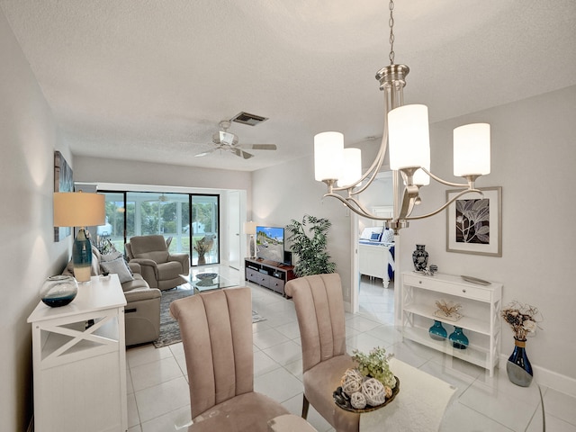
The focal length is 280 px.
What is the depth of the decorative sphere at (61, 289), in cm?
182.2
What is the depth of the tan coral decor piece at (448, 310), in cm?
288.3
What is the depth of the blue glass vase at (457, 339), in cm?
282.4
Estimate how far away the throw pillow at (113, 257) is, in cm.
402.7
